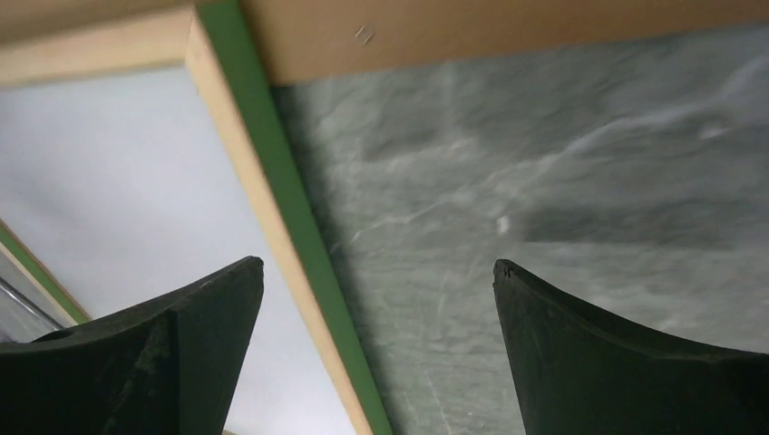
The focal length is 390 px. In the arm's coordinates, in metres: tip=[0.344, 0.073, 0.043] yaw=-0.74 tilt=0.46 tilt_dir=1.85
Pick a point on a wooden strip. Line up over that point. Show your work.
Wooden strip: pixel (75, 53)
Spot straight below the gripper: (408, 217)
Error right in the picture ≈ -0.134 m
Error up in the picture ≈ 0.064 m
Picture right, in the arm's axes = (cos(yaw), sin(yaw)) = (cos(-0.74), sin(-0.74)) = (0.738, -0.674)
Picture up, in the arm's axes = (-sin(yaw), cos(yaw)) = (0.674, 0.738)
Move = error right · picture right + error up · picture up = -0.134 · (0.738, -0.674) + 0.064 · (0.674, 0.738) = (-0.056, 0.138) m
New position = tip + move = (0.344, 0.073) + (-0.056, 0.138) = (0.288, 0.211) m
Length of the move = √((-0.056)² + 0.138²) = 0.149 m
Lined up to begin with (within 0.02 m)? 0.149 ≥ 0.02, so no
